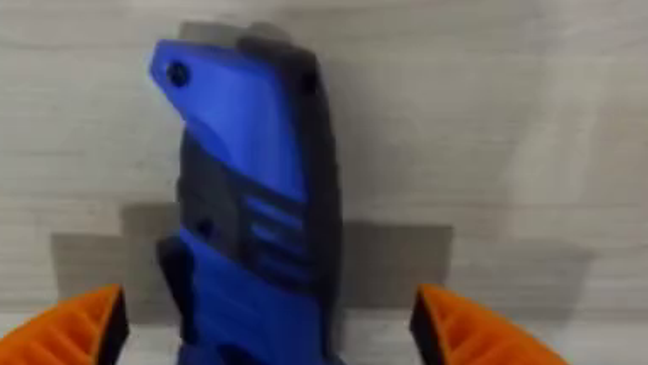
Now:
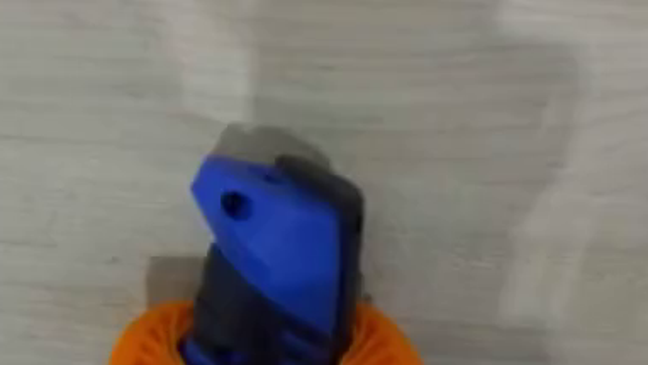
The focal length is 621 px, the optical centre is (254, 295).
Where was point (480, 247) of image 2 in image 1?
[491, 120]
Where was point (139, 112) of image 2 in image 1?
[151, 11]
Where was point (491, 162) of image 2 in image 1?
[493, 29]
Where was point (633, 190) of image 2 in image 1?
[640, 47]
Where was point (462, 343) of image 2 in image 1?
[481, 224]
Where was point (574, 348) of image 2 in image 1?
[595, 221]
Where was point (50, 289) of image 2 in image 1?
[83, 197]
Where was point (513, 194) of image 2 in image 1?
[518, 61]
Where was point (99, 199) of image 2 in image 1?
[121, 102]
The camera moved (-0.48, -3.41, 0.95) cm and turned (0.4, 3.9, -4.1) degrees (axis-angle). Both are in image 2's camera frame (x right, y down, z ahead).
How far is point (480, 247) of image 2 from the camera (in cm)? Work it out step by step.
Same point in image 1: (491, 120)
Lens distortion: small
With the camera's turn undone = (491, 120) rotated by (-0.4, -3.9, 4.1) degrees = (455, 144)
Parallax in y = 144 − 247 = -103 px
Pixels from centre = 144 − 295 = -151 px
Depth = (focal length × move down − pixels from centre × move ahead) / parallax = (621 × (-3.41) − (-151) × 0.95) / (-103) = (-2117.61 − (-143.45)) / (-103) = -1974.16 / (-103) = 19.2 cm
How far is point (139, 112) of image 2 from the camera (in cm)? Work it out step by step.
Same point in image 1: (151, 11)
Lens distortion: small
With the camera's turn undone = (151, 11) rotated by (-0.4, -3.9, 4.1) degrees = (128, 4)
Parallax in y = 4 − 112 = -108 px
Pixels from centre = 4 − 295 = -291 px
Depth = (focal length × move down − pixels from centre × move ahead) / parallax = (621 × (-3.41) − (-291) × 0.95) / (-108) = (-2117.61 − (-276.45)) / (-108) = -1841.16 / (-108) = 17.0 cm
